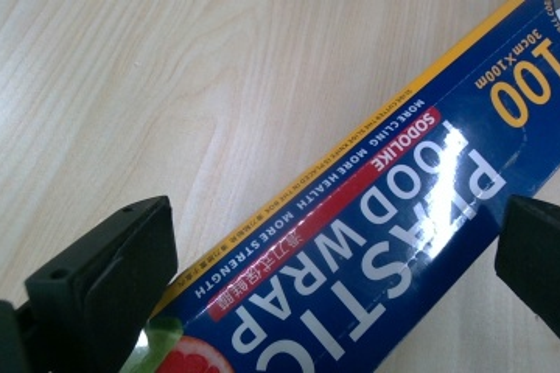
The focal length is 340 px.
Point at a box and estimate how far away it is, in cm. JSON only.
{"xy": [310, 291], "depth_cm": 7.8}
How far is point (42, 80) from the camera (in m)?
0.162
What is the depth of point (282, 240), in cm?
8.1
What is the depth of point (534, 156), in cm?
9.2
